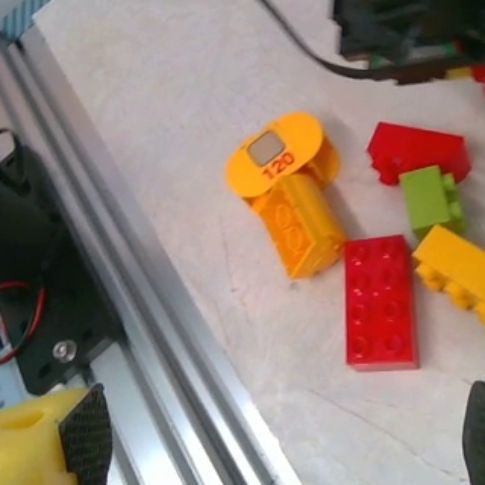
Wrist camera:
- Quick one: depth of the aluminium rail?
- approx. 361mm
- Quick one: depth of the small green brick at column 432, row 199?
- approx. 287mm
- Quick one: depth of the red plate?
- approx. 289mm
- Quick one: depth of the round disc?
- approx. 336mm
- Quick one: depth of the yellow brick at column 470, row 276?
- approx. 264mm
- How wide is the red plate, so I know how far to open the claw?
- approx. 34mm
